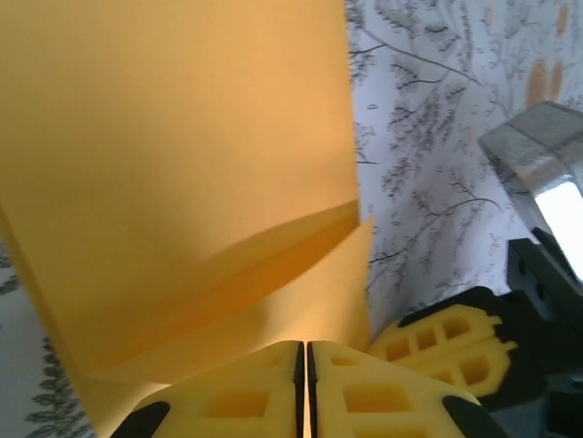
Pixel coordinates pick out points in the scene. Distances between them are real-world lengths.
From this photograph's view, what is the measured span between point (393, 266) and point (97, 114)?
0.406 ft

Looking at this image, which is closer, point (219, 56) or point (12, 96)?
point (12, 96)

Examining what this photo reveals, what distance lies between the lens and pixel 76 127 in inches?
2.83

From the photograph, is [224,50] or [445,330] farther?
[445,330]

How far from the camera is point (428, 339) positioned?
5.76 inches

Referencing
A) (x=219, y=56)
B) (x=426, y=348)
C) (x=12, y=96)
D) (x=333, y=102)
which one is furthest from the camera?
(x=426, y=348)

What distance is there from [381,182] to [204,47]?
0.081 metres

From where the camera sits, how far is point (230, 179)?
0.097 m

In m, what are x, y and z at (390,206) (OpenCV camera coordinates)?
(0.039, -0.005, 0.149)

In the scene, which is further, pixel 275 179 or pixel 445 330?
pixel 445 330

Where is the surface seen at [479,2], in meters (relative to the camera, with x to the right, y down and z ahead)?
(0.083, -0.096, 0.166)

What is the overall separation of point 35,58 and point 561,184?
0.370 feet

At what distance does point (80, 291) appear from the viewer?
0.078m

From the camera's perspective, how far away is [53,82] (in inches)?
2.69

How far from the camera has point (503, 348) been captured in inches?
4.77

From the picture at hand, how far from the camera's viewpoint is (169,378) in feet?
0.308

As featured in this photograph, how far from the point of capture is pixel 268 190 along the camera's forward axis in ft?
0.348

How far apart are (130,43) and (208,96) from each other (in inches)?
0.75

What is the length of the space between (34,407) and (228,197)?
0.195 ft

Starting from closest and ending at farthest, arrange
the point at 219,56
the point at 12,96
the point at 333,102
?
1. the point at 12,96
2. the point at 219,56
3. the point at 333,102

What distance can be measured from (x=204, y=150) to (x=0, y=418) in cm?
6.6

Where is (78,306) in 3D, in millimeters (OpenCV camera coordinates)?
(-43, 18, 78)

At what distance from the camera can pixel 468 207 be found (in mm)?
200
